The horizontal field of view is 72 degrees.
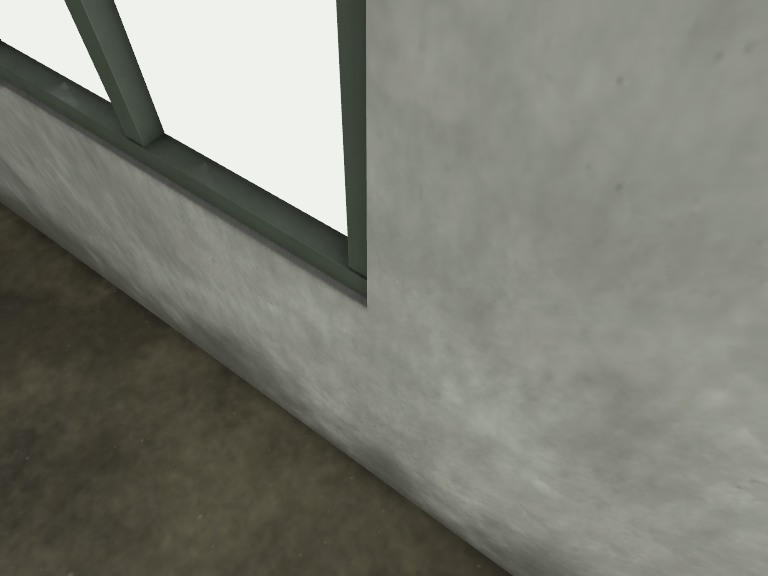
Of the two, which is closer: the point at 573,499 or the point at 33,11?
the point at 573,499

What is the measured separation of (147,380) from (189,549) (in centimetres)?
53.6

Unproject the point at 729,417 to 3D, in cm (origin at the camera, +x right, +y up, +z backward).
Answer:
(34.2, -12.8, -52.7)

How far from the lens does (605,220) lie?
0.455 meters

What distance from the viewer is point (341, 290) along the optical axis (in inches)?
33.74

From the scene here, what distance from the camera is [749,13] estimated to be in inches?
11.85

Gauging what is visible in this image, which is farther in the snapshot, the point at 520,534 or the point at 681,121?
the point at 520,534

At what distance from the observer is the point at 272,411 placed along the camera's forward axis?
1.626m

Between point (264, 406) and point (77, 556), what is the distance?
0.600m

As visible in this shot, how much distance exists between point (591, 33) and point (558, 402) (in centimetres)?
47.1

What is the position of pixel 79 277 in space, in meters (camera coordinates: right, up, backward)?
(-1.086, 0.037, -1.897)

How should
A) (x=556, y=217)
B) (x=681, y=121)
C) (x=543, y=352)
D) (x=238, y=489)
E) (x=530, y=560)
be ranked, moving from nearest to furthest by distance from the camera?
1. (x=681, y=121)
2. (x=556, y=217)
3. (x=543, y=352)
4. (x=530, y=560)
5. (x=238, y=489)

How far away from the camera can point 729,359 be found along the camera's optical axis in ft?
1.567

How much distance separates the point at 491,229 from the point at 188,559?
4.256 feet

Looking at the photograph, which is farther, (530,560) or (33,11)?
(530,560)

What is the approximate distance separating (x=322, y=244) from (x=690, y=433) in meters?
0.556

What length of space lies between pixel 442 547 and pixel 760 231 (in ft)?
4.180

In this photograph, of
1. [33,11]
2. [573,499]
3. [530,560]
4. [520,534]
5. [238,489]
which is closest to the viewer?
[573,499]

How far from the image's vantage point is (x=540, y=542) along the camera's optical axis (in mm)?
1091

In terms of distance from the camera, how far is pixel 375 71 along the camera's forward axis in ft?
1.621

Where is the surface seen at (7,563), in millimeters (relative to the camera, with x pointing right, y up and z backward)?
(-971, -711, -1372)

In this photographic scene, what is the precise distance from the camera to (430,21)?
16.71 inches

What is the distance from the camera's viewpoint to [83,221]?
5.004 ft
